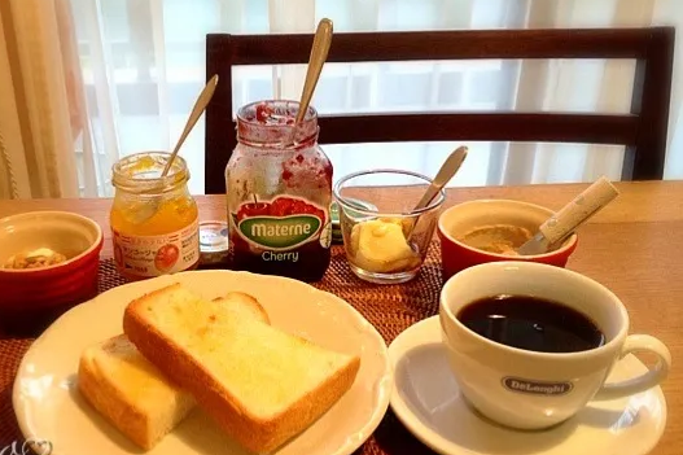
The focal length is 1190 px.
| depth of the white dinner plate at x=197, y=436 (inches) | 26 |
| est. distance the slice of buttered toast at x=240, y=367 to the white saucer at x=516, y=449 (inches) | 6 |
| sensor-to-spot at x=170, y=268 distance (inches) | 32 |
| depth of the white coffee cup (inches) | 25 |
| the white saucer camera range (inches) | 26 |
